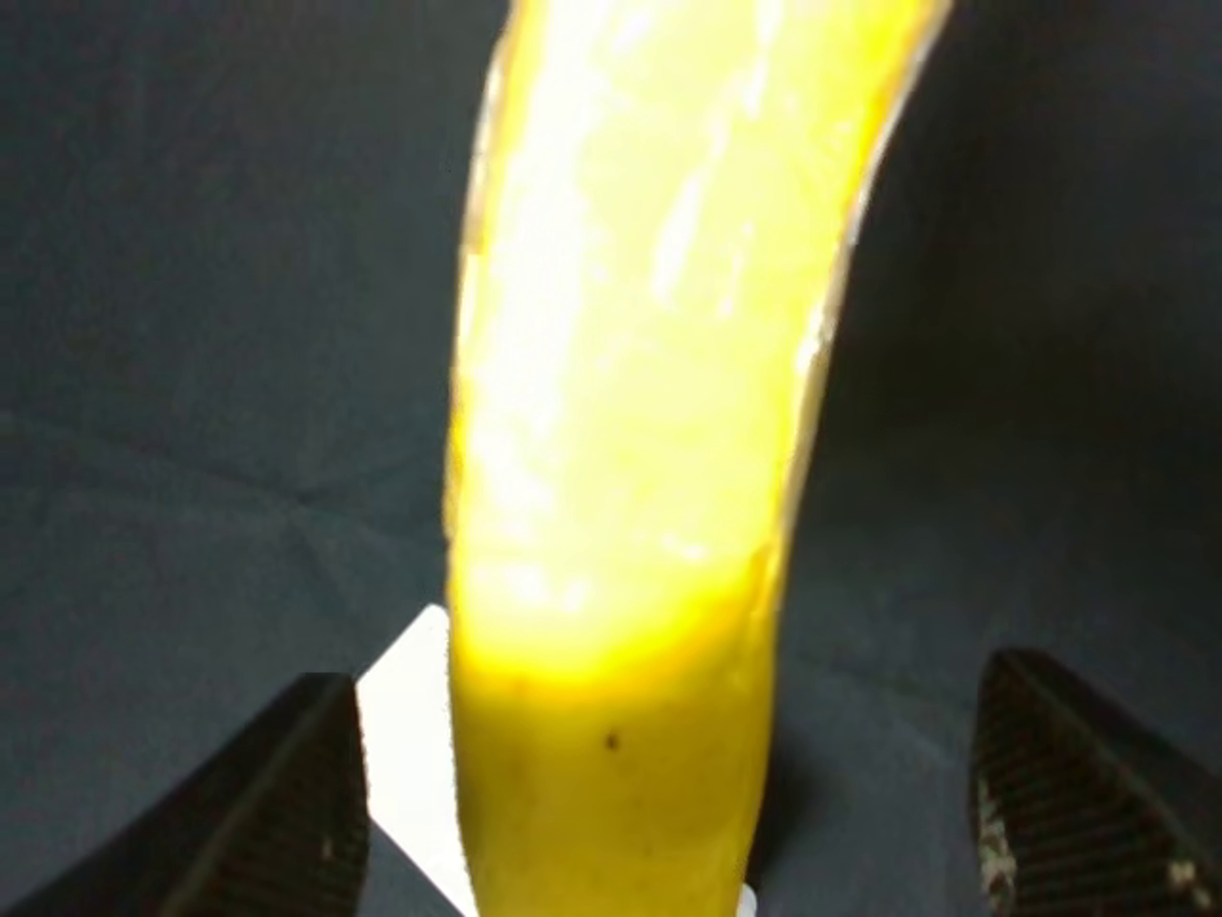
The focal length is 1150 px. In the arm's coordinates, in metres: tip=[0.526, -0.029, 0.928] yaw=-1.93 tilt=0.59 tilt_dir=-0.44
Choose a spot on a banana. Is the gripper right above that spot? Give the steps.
Banana: pixel (631, 480)
Spot straight below the gripper: (654, 747)
Error right in the image ≈ -0.004 m
Error up in the image ≈ 0.023 m
Image right, in the arm's axes = (cos(yaw), sin(yaw)) = (cos(-1.93), sin(-1.93)) = (-0.352, -0.936)
Image up, in the arm's axes = (-sin(yaw), cos(yaw)) = (0.936, -0.352)
Move = error right × image right + error up × image up = -0.004 × (-0.352, -0.936) + 0.023 × (0.936, -0.352) = (0.023, -0.004) m
Target = tip + move = (0.526, -0.029) + (0.023, -0.004) = (0.549, -0.033) m
Distance to move = √(0.023² + (-0.004)²) = 0.023 m
Lined up (within 0.02 m)? 0.023 ≥ 0.02, so no
